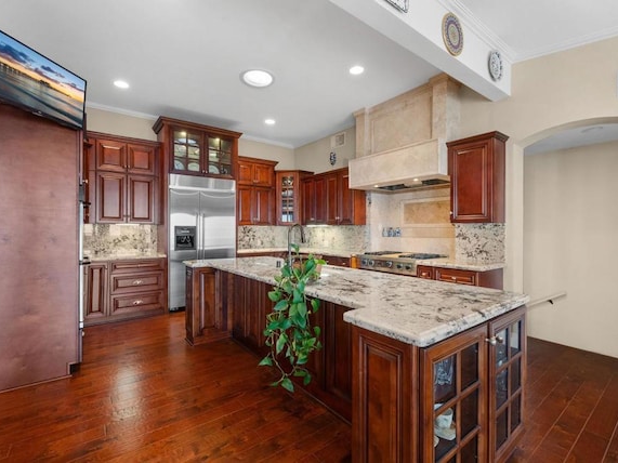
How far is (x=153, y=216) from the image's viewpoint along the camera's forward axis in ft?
15.6

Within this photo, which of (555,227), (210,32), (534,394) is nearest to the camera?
(534,394)

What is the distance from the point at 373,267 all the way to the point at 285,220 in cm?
249

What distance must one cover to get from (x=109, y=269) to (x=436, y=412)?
14.3 ft

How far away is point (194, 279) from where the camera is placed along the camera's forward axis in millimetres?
3276

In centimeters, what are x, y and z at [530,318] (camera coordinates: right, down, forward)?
(292, 114, 401)

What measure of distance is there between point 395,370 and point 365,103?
4169 mm

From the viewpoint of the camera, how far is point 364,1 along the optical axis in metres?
1.88

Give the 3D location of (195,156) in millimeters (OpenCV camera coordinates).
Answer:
(-1822, -1210, 4896)

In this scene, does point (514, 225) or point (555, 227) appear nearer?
point (514, 225)

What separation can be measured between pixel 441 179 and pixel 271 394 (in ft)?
10.3

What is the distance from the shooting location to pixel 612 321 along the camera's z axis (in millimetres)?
3622

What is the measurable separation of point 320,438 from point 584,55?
4.00 m

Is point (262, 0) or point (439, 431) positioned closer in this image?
point (439, 431)

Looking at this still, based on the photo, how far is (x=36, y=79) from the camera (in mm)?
2267

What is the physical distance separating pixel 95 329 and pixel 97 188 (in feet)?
6.34

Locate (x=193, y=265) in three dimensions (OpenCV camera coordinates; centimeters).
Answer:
(-125, 37, 329)

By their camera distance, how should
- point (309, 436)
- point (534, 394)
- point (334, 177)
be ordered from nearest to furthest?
point (309, 436)
point (534, 394)
point (334, 177)

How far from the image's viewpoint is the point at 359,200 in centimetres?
504

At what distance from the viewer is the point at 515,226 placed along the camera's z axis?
343 centimetres

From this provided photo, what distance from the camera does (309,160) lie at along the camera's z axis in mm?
6480

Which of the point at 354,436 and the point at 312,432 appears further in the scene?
the point at 312,432

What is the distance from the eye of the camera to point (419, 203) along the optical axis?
4.57m
